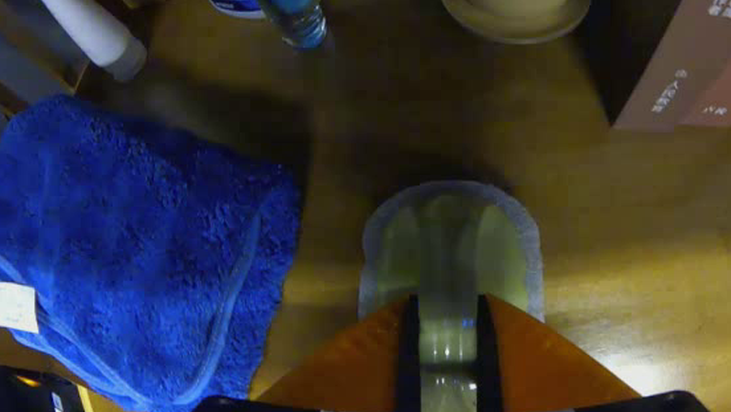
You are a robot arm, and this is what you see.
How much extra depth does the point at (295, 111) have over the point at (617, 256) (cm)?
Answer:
6.3 cm
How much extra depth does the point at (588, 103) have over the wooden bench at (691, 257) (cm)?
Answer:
3.2 cm
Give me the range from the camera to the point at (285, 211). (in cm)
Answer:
19.5 cm
